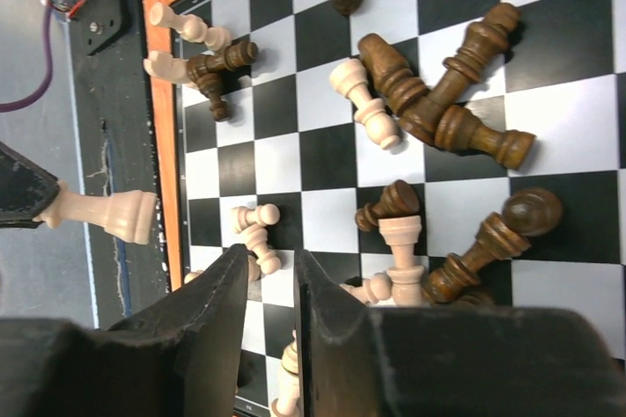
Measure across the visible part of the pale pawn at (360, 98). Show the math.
True size: about 4.4 cm
Endpoints: (340, 64), (391, 147)
Size in pixels = sqrt((391 - 340)^2 + (147 - 64)^2) = 97 px
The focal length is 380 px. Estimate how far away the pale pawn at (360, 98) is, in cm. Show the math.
Depth = focal length * true size / size in pixels = 380 * 4.4 / 97 = 17.2 cm
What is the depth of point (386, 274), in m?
0.171
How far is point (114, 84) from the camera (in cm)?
34.2
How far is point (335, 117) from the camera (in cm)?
18.7
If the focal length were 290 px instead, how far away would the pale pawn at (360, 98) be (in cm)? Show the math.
Depth = focal length * true size / size in pixels = 290 * 4.4 / 97 = 13.2 cm
